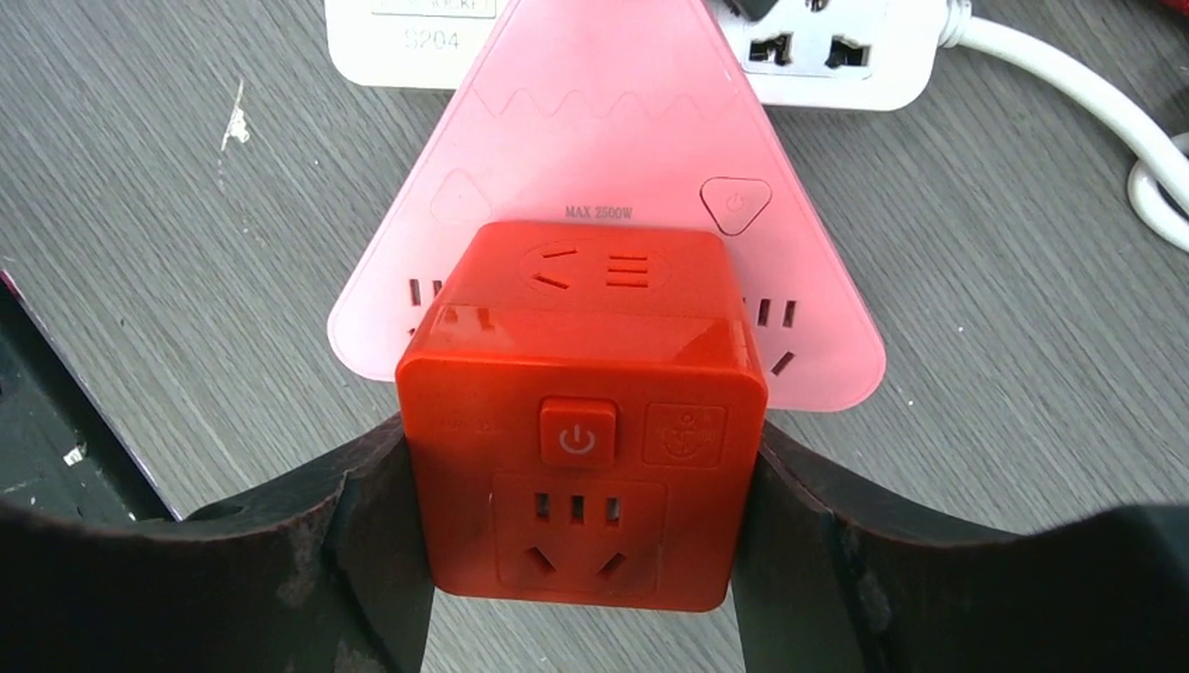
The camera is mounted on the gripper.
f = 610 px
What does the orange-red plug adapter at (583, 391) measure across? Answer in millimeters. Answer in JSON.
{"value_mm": 59}

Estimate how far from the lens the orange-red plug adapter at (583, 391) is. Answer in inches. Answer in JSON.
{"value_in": 3.8}

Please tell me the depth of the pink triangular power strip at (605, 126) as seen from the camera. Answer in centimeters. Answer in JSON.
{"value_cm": 13.2}

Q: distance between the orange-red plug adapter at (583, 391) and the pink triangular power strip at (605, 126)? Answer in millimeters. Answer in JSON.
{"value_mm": 66}

